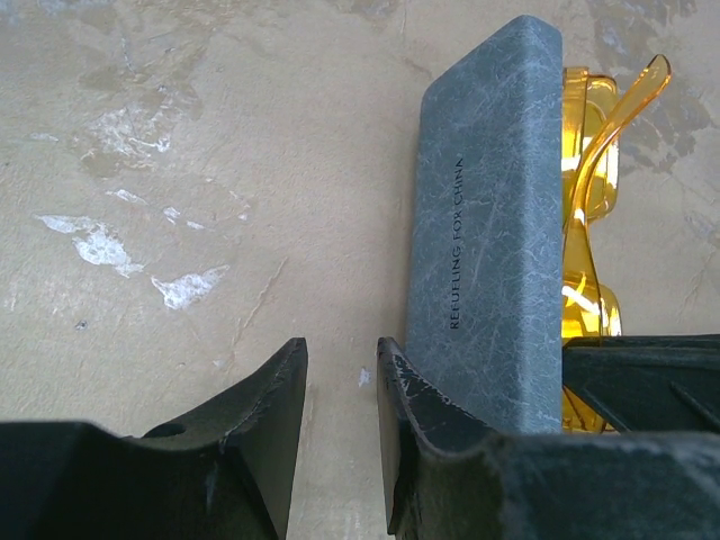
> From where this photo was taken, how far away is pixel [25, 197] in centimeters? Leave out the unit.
17.2
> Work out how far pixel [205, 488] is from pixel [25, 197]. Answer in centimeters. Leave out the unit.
17.6
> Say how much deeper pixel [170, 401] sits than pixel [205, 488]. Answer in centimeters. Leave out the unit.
12.7
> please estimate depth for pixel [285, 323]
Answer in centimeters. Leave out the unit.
19.5
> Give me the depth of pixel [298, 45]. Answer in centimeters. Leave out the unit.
21.4
